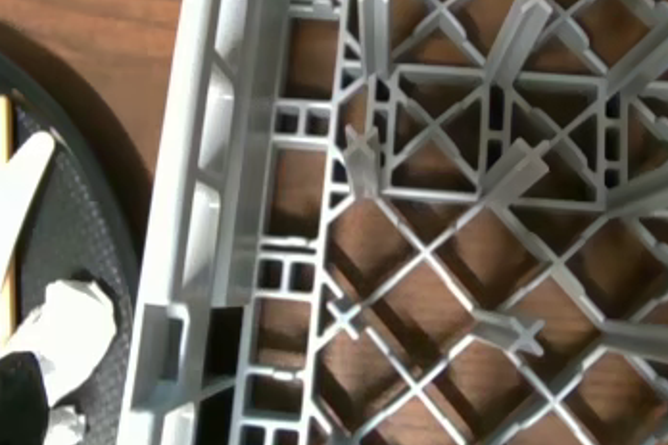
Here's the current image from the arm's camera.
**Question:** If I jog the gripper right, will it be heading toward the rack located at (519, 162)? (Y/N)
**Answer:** Y.

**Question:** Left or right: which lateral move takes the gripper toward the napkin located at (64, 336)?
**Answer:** Left.

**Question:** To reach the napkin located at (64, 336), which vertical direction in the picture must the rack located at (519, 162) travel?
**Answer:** Down.

